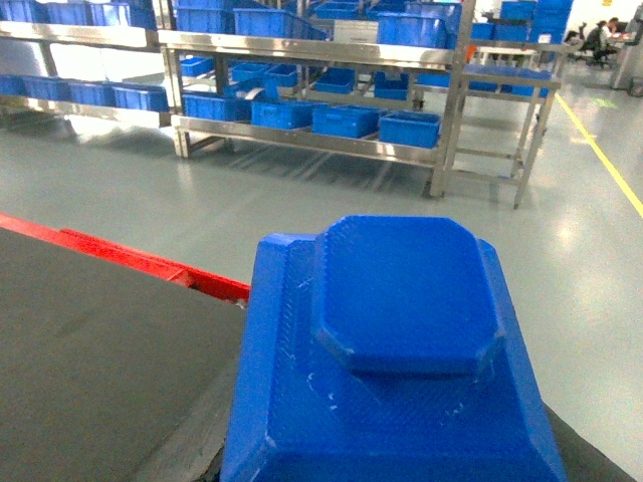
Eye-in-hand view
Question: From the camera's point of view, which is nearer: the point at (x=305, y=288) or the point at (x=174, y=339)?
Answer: The point at (x=305, y=288), by the look of it.

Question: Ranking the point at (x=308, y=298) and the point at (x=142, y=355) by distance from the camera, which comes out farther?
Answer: The point at (x=142, y=355), it's more distant.

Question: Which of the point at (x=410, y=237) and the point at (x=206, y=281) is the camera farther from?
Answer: That's the point at (x=206, y=281).

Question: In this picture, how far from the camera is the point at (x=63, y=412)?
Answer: The depth is 319 millimetres.

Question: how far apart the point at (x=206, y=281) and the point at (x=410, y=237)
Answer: Looks like 464 millimetres.

